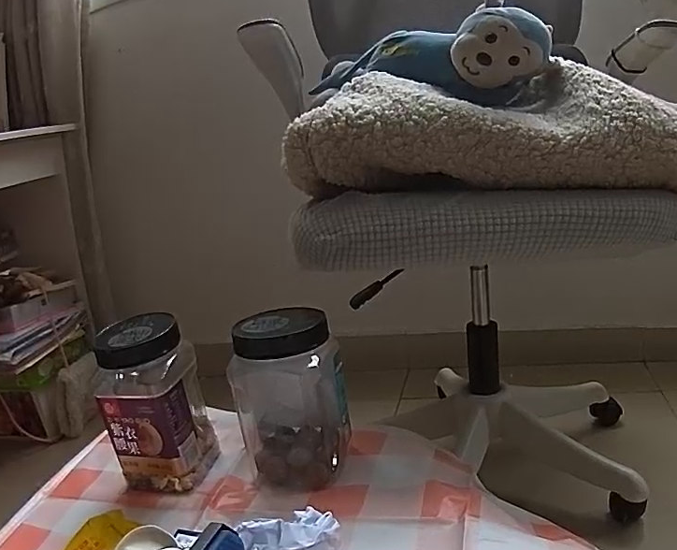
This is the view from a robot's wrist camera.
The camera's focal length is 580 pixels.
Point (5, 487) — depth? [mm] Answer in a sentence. The depth of point (5, 487) is 1128 mm.
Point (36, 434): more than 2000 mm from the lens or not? no
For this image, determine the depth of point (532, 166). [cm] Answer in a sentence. The camera is separated from point (532, 166) by 57.3 cm.
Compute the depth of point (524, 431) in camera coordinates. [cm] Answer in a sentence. From the lens, point (524, 431) is about 83.3 cm away.
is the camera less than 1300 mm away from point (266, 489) yes
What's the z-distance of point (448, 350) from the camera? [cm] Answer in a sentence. Measured from the camera, point (448, 350) is 140.2 cm away.
